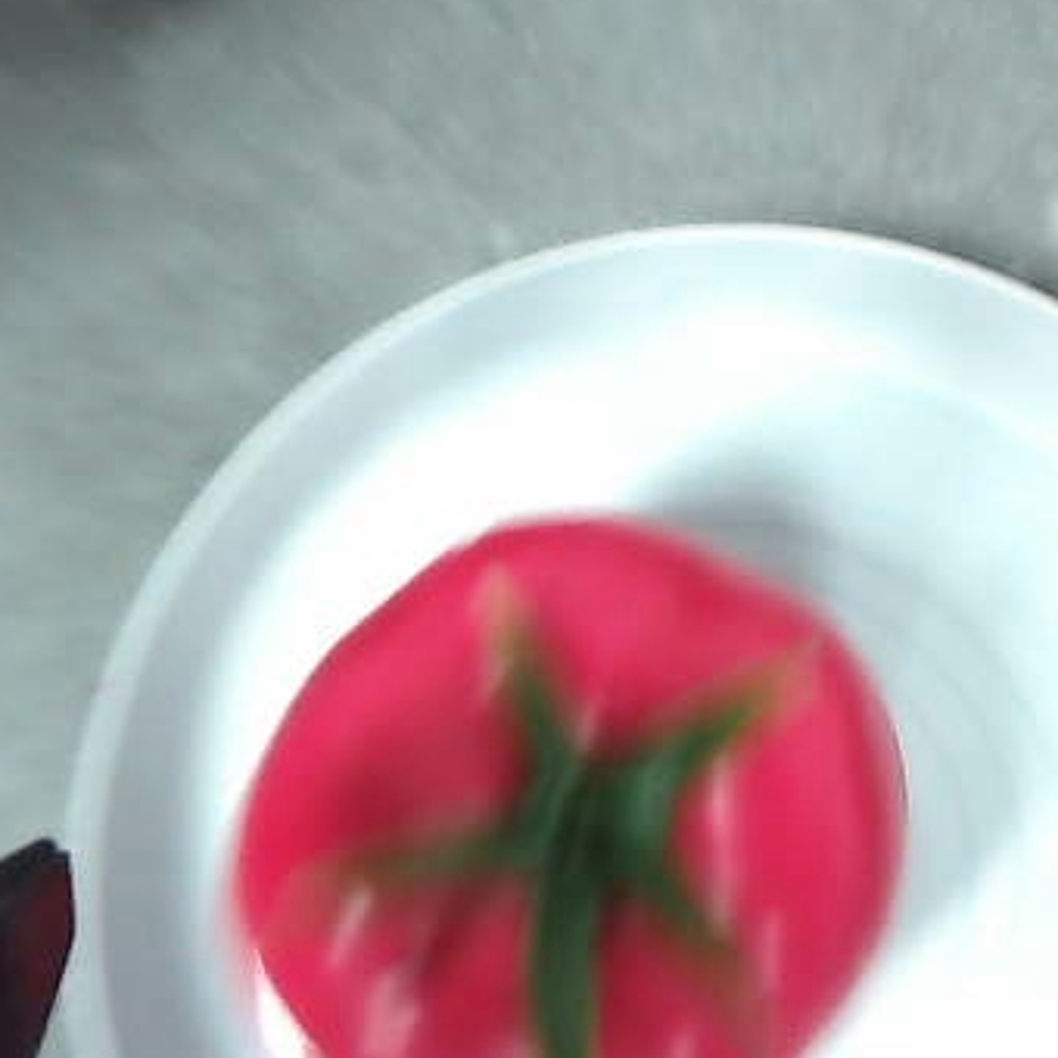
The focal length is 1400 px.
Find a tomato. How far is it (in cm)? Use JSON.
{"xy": [574, 838], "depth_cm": 15.1}
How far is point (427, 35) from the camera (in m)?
0.234
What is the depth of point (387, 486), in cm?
21.6
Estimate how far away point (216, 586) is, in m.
0.212
